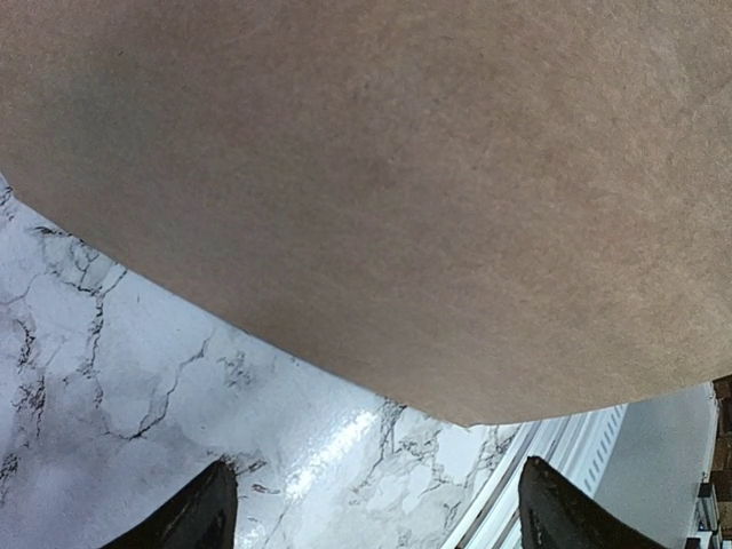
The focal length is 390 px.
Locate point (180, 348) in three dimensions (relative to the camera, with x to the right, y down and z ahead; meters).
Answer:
(-0.081, 0.028, 0.146)

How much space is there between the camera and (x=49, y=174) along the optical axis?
9.3cm

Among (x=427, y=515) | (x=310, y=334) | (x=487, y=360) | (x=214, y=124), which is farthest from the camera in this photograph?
(x=427, y=515)

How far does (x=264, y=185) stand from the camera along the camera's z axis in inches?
2.86

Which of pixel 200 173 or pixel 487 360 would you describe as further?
pixel 487 360

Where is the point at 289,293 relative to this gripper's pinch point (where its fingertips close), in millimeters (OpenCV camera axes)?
(-24, -50, 15)

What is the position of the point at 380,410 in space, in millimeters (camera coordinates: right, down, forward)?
(4, 64, 185)

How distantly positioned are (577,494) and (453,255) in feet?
0.196

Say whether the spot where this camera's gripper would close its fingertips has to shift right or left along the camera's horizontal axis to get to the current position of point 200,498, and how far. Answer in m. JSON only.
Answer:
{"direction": "left", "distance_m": 0.040}

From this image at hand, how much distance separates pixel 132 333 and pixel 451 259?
0.133 meters

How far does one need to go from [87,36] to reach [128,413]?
0.134 metres

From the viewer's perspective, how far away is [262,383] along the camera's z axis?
0.526ft

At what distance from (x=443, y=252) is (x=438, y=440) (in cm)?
15.5

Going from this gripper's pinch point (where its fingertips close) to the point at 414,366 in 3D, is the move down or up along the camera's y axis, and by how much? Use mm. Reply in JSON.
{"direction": "up", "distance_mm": 25}

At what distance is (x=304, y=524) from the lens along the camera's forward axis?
14.9 cm

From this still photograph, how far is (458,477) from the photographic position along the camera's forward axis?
19.7 centimetres

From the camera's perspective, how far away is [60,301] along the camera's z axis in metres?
0.123

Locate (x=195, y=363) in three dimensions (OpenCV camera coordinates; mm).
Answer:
(-75, 34, 148)

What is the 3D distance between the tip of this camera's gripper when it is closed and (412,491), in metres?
0.106

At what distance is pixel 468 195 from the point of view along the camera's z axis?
0.062 metres

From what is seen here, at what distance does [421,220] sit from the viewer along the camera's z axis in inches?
2.73

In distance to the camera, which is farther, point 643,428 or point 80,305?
point 643,428

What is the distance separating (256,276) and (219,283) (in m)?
0.021

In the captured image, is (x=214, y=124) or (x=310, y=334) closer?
(x=214, y=124)

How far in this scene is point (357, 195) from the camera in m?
0.069

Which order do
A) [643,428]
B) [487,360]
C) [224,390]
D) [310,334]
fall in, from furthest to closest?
[643,428] > [224,390] > [310,334] > [487,360]

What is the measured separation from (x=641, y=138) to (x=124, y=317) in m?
0.173
